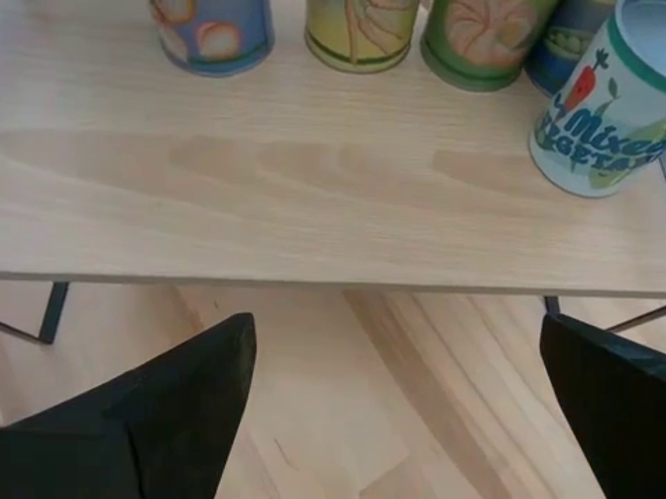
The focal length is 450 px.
Q1. Camera view: the can left or right of the gripper?
A1. Right

Q2. What is the depth value of the can?
A2. 187 millimeters

